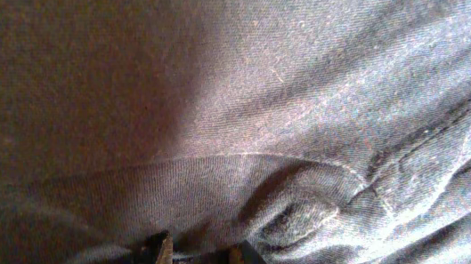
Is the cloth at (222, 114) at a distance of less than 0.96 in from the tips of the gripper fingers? Nope.
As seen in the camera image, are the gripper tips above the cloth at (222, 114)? Nope.
